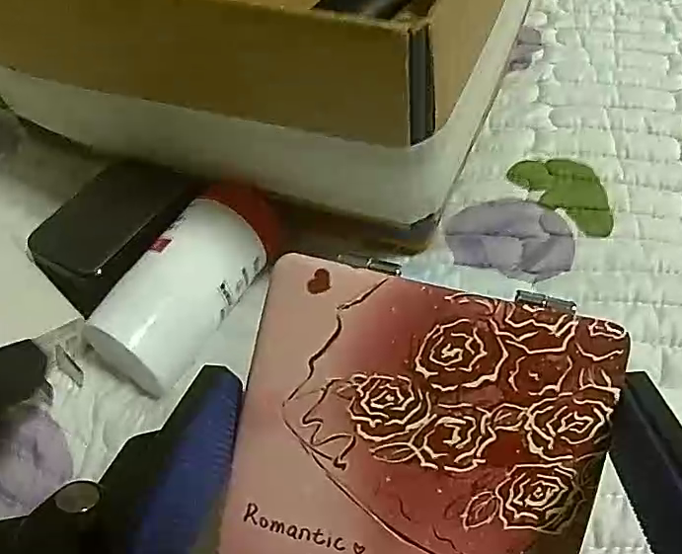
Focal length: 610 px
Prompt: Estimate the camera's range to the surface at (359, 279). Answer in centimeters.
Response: roughly 11.3 centimeters

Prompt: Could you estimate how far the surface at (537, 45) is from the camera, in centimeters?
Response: roughly 27.1 centimeters

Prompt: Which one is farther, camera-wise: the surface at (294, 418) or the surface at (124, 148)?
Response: the surface at (124, 148)

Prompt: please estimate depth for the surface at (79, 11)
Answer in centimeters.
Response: roughly 16.9 centimeters

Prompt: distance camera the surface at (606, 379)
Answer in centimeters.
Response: roughly 10.3 centimeters

